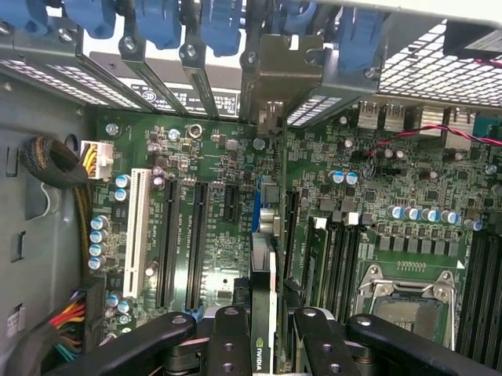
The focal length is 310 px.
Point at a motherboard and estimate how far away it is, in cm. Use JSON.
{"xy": [370, 219], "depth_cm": 20.4}
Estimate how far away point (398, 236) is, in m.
0.223
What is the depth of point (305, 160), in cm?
21.6
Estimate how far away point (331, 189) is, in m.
0.218
